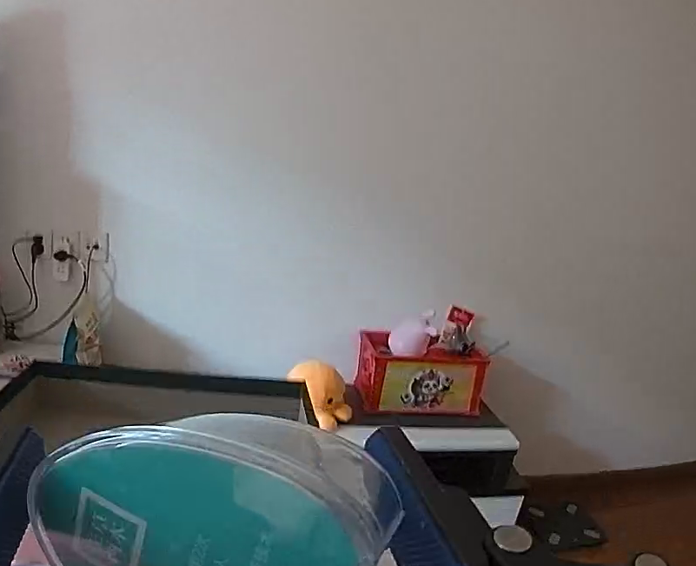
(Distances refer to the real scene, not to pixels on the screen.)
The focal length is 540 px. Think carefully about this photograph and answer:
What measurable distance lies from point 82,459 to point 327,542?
42 mm

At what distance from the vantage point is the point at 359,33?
4.645ft

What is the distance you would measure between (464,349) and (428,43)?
34.37 inches

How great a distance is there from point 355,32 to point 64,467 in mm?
1529

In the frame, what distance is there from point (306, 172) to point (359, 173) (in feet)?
0.487

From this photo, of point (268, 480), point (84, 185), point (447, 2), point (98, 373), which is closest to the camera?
point (268, 480)

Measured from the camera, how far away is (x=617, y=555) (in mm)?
1440

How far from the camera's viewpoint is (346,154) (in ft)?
4.793

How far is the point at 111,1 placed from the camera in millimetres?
1273

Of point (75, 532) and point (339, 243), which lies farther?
point (339, 243)

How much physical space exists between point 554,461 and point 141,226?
159.8 centimetres

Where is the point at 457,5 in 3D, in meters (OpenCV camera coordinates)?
(0.378, -0.819, 1.453)

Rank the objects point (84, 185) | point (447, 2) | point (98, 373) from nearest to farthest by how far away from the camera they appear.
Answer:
1. point (98, 373)
2. point (84, 185)
3. point (447, 2)

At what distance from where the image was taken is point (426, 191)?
151.8 cm

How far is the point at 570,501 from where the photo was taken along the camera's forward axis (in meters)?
1.742

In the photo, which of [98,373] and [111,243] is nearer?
[98,373]

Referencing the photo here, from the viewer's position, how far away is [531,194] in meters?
1.580

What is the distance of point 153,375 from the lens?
49.9 cm

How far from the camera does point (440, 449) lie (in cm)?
123.1

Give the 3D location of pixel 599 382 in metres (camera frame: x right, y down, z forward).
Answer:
(0.920, 0.334, 1.745)

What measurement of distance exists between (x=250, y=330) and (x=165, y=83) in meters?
0.736

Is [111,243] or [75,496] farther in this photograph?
[111,243]

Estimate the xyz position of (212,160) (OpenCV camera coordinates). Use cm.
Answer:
(-35.8, -33.5, 139.7)
